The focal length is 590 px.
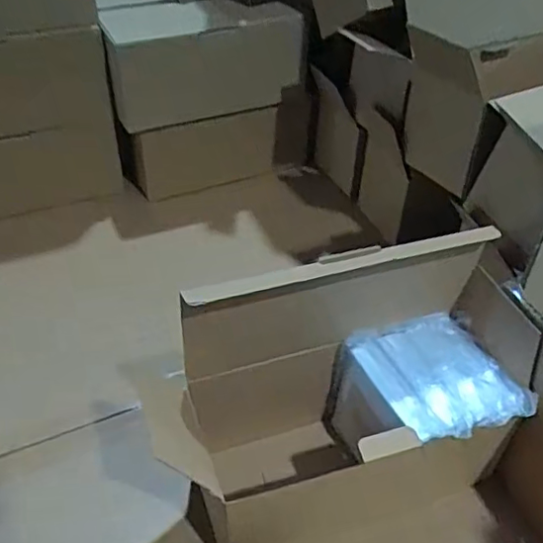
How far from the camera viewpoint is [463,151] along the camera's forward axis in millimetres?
512

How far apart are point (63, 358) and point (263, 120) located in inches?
13.69

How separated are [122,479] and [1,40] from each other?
15.63 inches

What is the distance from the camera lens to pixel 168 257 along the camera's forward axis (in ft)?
2.030

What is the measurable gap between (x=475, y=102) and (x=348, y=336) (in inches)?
8.75

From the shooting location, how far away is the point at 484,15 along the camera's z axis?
706 mm

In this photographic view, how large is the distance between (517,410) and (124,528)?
0.281 m

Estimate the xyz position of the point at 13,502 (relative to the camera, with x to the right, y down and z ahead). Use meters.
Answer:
(-0.184, 0.165, 0.422)

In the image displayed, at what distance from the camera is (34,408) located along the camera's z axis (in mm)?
484

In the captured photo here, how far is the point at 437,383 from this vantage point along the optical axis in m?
0.399

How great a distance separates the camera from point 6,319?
0.552 meters

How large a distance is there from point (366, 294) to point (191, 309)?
121 mm

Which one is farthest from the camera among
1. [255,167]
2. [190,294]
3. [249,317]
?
[255,167]

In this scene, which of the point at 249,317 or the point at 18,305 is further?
the point at 18,305

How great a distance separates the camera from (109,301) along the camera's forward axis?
1.919 feet

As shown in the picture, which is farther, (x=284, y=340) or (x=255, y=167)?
(x=255, y=167)

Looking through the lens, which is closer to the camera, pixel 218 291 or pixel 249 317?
pixel 218 291

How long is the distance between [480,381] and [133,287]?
35.2 cm

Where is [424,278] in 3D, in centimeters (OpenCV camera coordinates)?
(10.4, 0.5, 39.5)

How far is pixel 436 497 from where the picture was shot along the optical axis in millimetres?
430

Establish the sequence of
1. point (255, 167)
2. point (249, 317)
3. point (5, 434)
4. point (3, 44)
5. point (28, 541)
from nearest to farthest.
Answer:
point (249, 317)
point (28, 541)
point (5, 434)
point (3, 44)
point (255, 167)

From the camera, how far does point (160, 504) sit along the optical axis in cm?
43.0

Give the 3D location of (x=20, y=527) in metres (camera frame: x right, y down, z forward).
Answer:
(-0.174, 0.178, 0.410)
